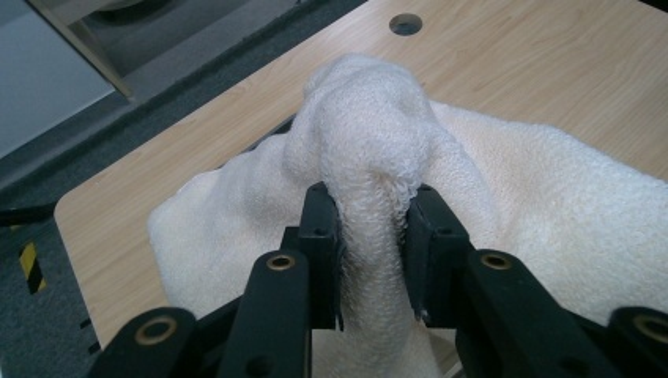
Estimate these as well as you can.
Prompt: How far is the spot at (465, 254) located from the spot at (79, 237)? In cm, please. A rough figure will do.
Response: About 49 cm.

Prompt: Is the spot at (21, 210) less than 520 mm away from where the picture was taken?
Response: no

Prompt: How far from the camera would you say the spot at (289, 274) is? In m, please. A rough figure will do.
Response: Roughly 0.07 m from the viewpoint.

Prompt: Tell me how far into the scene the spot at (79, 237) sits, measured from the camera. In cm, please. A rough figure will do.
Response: Looks like 42 cm.

